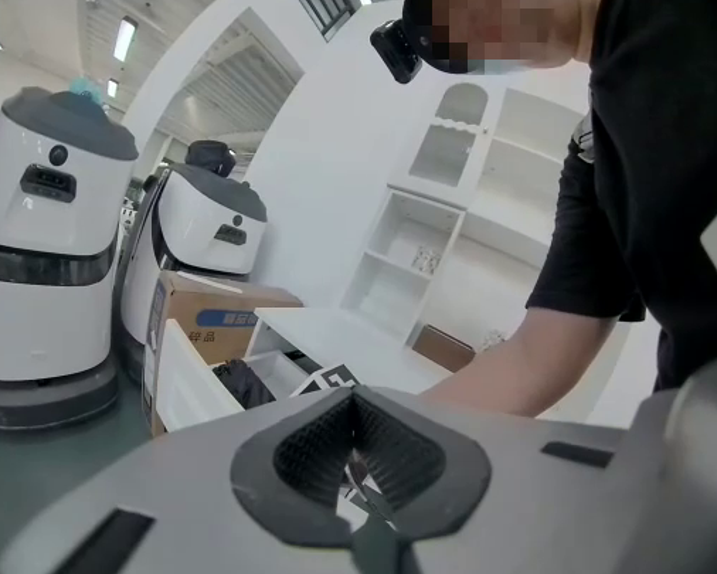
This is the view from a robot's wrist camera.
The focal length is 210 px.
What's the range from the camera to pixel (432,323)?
87.1 cm.
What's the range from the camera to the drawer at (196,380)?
22.7 cm.
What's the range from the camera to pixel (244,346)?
77.9 cm.
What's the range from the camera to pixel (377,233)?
77.5 cm.
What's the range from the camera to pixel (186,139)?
377.1 cm.
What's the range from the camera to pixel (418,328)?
76.5 cm.
